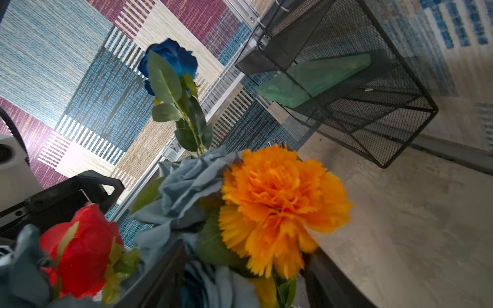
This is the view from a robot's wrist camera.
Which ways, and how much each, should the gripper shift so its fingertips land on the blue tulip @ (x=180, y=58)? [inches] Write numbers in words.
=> Three inches left; four inches up; seven inches forward
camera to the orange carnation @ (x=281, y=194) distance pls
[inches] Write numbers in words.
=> Three inches
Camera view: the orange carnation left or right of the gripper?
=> Right
